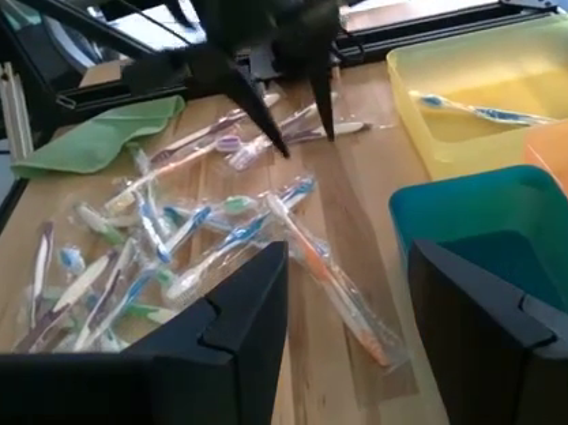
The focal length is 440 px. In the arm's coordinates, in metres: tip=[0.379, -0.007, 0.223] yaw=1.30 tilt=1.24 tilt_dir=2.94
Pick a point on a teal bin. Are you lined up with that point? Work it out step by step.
Teal bin: pixel (497, 214)
Spot straight below the gripper: below the image
Offset right in the image ≈ 0.108 m
Offset up in the image ≈ 0.194 m
Image right, in the arm's axes = (cos(yaw), sin(yaw)) = (cos(1.30), sin(1.30)) = (0.267, 0.964)
Image up, in the arm's axes = (-sin(yaw), cos(yaw)) = (-0.964, 0.267)
Move = offset right × image right + offset up × image up = 0.108 × (0.267, 0.964) + 0.194 × (-0.964, 0.267) = (-0.158, 0.156) m
New position = tip + move = (0.379, -0.007) + (-0.158, 0.156) = (0.221, 0.149) m
Distance to move = √((-0.158)² + 0.156²) = 0.222 m
Lined up (within 0.02 m)? 0.222 ≥ 0.02, so no
